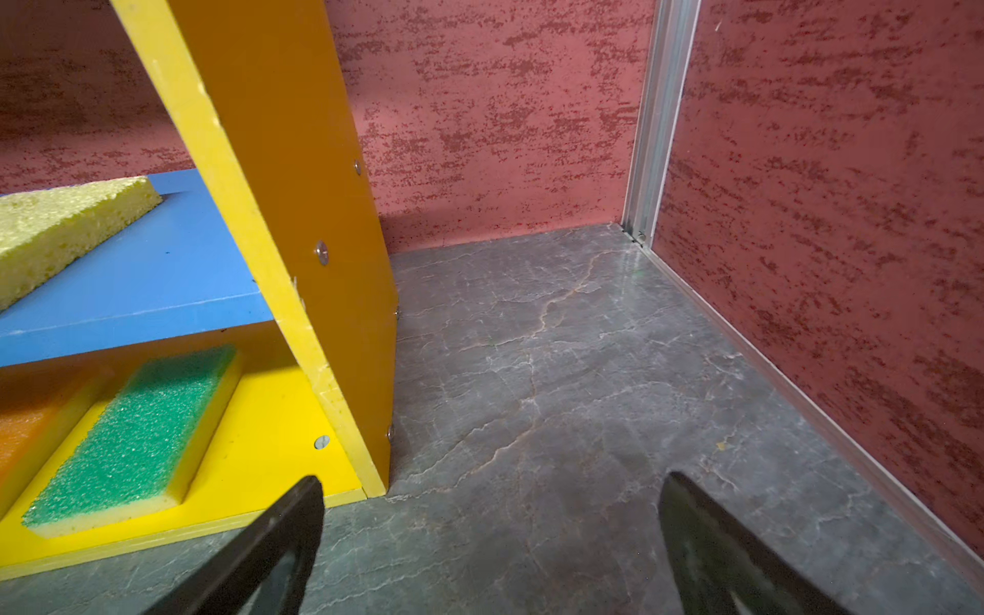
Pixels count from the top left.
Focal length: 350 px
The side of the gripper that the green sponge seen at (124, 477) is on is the left.
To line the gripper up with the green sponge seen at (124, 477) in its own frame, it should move 0.206m left and 0.088m down.
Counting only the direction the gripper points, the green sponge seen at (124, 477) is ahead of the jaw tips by 0.075m.
